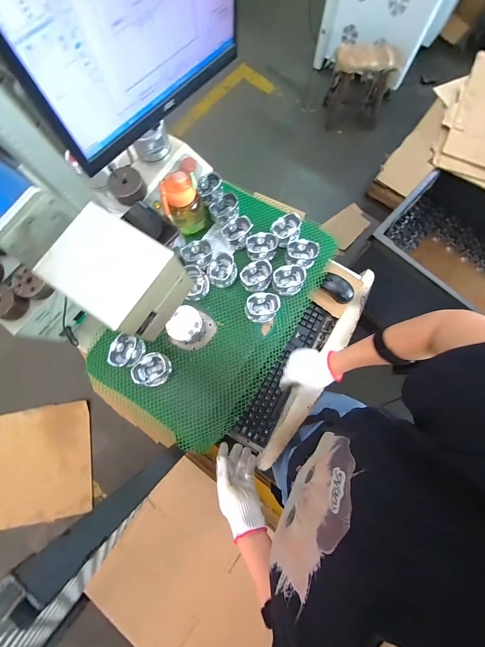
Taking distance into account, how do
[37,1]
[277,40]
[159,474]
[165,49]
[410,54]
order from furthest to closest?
[277,40]
[410,54]
[159,474]
[165,49]
[37,1]

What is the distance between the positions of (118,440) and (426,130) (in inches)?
90.20

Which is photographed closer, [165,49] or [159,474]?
[165,49]

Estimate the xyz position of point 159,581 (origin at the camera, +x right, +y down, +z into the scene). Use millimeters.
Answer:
(-281, 874, 812)

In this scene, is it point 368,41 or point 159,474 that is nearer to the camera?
point 159,474

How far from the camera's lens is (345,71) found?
134.3 centimetres

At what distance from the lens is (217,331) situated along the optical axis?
24.50 inches

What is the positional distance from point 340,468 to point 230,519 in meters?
0.285

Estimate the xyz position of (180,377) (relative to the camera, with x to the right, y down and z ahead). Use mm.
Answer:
(-156, 136, 607)

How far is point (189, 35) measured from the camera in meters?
0.437

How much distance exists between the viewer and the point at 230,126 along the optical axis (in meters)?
1.769

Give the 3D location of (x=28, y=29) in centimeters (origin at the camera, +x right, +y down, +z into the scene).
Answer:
(-25.9, -35.6, 29.0)

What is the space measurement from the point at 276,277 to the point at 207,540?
0.908m

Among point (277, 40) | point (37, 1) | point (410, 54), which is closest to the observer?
point (37, 1)

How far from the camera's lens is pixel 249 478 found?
0.510 metres

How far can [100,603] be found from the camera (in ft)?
2.614

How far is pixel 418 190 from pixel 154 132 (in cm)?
81.4

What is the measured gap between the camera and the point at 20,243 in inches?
11.46

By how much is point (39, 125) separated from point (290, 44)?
1.982m

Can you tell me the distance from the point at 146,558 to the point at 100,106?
1250 millimetres

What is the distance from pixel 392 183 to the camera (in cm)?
141.6

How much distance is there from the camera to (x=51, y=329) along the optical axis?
1.958 ft

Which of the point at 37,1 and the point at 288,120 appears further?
the point at 288,120
